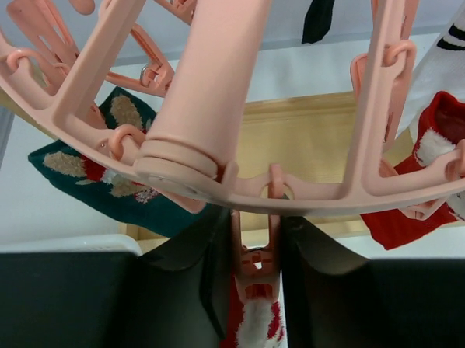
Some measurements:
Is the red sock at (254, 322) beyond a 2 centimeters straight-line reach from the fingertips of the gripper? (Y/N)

Y.

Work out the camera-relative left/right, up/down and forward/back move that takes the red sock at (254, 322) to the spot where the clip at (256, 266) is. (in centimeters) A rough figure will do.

Right by 0 centimeters, up by 3 centimeters, back by 1 centimeter.

